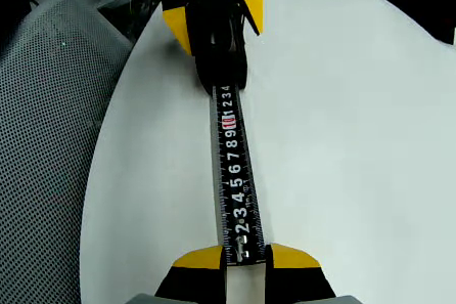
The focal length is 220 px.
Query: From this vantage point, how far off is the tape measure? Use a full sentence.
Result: The distance between the camera and the tape measure comes out to 11.4 cm.
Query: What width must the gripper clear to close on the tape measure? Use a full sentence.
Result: From the image, the width of the tape measure is estimated at 2.5 cm.
